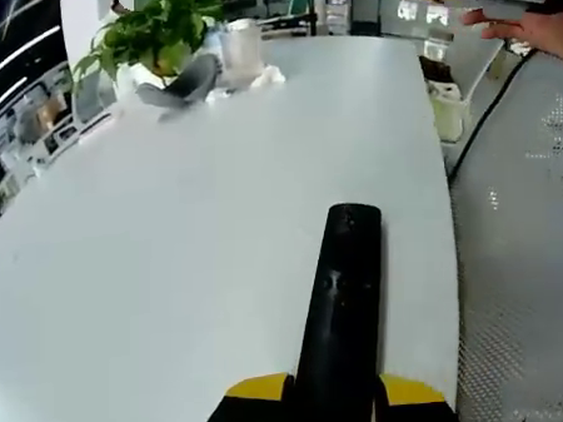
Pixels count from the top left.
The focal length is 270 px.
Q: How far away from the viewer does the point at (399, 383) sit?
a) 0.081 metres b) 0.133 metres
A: a
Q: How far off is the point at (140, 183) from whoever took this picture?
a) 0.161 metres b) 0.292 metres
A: b
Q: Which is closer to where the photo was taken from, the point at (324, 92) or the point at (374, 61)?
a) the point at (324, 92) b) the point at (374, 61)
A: a
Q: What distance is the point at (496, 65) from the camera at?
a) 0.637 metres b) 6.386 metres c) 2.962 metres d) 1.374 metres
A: a
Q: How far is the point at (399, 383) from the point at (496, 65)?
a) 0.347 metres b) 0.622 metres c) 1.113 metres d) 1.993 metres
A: c
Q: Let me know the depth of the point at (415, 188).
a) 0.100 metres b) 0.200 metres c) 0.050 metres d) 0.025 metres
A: b
